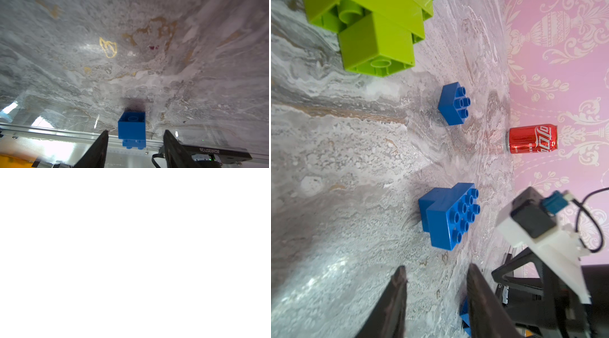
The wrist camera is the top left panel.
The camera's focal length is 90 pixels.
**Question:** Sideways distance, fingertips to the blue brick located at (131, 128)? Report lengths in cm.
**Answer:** left: 0.4 centimeters

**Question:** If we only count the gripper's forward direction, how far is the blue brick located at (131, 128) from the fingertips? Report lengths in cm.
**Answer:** 1.1 centimeters

